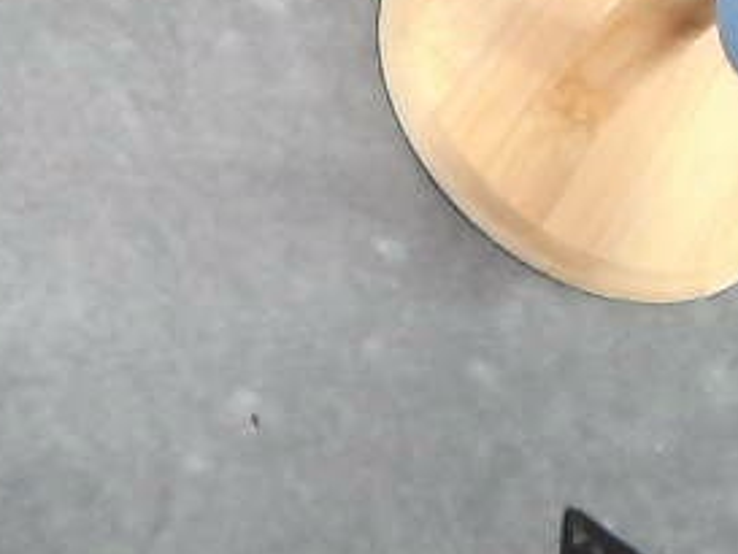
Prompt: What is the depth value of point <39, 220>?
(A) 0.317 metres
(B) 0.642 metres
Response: A

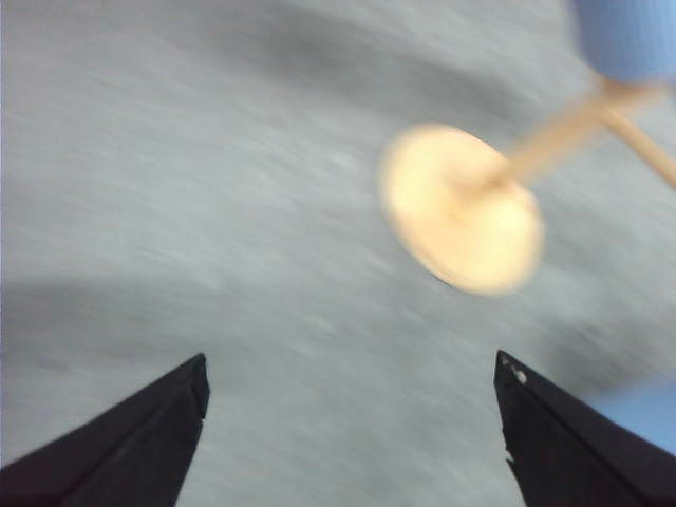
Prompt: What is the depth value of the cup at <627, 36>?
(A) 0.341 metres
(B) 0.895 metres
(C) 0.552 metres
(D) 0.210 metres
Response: D

